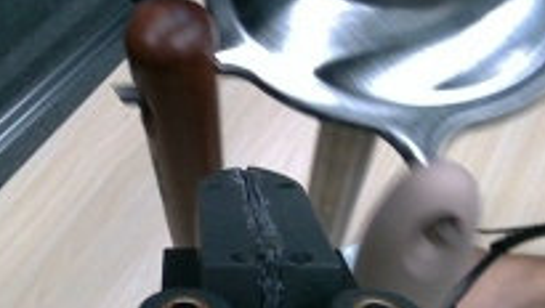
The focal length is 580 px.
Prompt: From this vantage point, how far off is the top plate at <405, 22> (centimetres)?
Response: About 14.1 cm from the camera.

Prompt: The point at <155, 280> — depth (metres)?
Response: The point at <155, 280> sits about 0.506 m away.

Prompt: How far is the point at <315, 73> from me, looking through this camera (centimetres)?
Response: Close to 13.5 cm.

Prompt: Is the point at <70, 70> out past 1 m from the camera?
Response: Yes

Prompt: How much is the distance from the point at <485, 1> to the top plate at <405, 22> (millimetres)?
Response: The distance is about 19 mm.

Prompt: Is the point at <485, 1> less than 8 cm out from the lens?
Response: No

